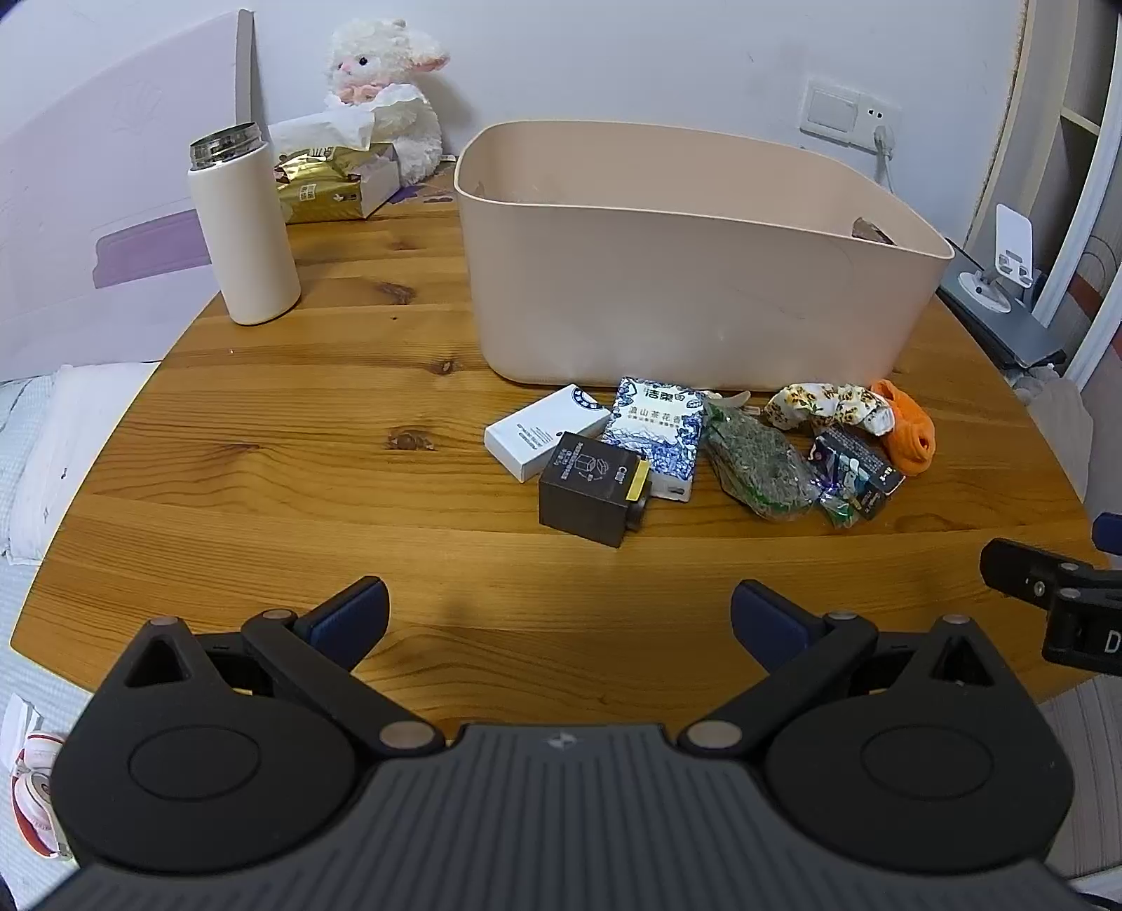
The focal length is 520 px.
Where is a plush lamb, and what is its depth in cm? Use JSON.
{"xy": [376, 58], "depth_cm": 44.8}
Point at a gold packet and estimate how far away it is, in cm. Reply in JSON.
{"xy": [329, 181], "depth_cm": 45.6}
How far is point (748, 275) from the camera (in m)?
0.231
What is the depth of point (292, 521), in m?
0.233
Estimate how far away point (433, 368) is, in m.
0.315
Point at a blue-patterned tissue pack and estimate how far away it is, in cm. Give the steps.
Location: (656, 419)
Edges: (604, 430), (698, 446)
Apparent size = √((698 - 604)² + (446 - 430)²) = 95 px
Actual size ≈ 4.6 cm
Distance = focal length × actual size / apparent size = 520 × 4.6 / 95 = 25.2 cm
